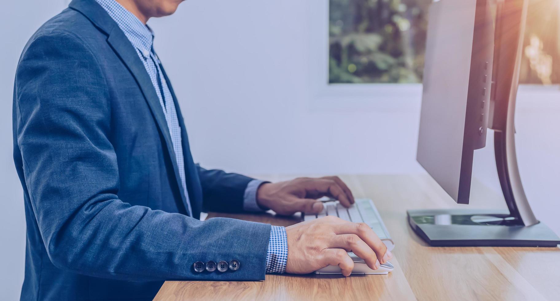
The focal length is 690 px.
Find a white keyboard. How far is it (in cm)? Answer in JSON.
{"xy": [357, 216], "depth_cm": 109.1}
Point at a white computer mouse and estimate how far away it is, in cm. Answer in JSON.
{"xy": [358, 268], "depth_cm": 87.2}
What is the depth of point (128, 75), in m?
0.982
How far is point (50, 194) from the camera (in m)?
0.834
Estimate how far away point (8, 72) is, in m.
1.379
